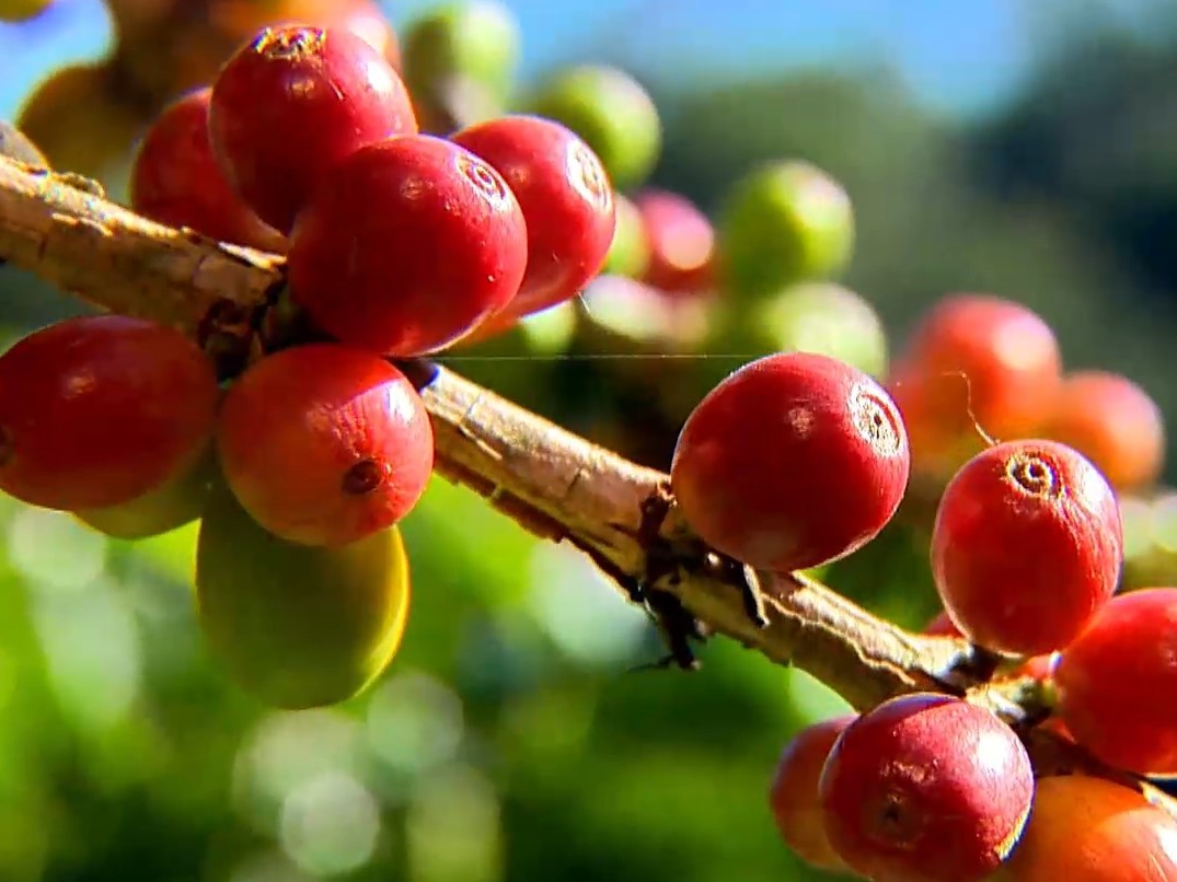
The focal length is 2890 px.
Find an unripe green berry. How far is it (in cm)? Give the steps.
Location: (784, 228)
Edge pixels: (722, 264), (845, 190)
Apparent size = √((845 - 722)² + (264 - 190)²) = 144 px
Physical size ≈ 1.3 cm
Depth = focal length × physical size / apparent size = 2890 × 1.3 / 144 = 26.1 cm
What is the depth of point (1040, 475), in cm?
16.4
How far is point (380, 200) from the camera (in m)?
0.158
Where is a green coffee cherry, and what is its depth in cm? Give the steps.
Location: (299, 608)
Edge pixels: (197, 567), (395, 648)
Apparent size = √((395 - 197)² + (648 - 567)²) = 214 px
Physical size ≈ 1.3 cm
Depth = focal length × physical size / apparent size = 2890 × 1.3 / 214 = 17.6 cm
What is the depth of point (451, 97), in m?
0.239
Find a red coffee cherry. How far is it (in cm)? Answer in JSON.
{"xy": [92, 413], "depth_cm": 15.7}
